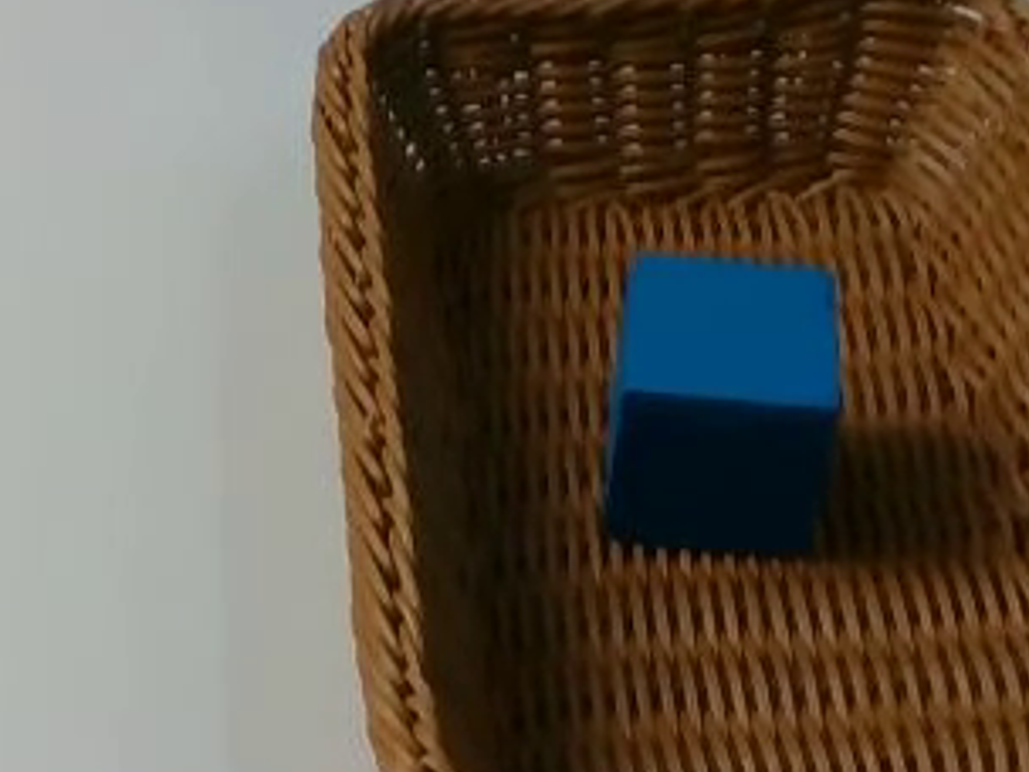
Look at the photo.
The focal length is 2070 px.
Looking at the blue cube, how wide is it?

0.052 m.

what depth is the blue cube at

0.477 m.

Straight-line distance, the basket near (370, 516) to the blue cube near (722, 401)?

0.089 m.

Please report the distance between the lens and the basket.

0.454 m.

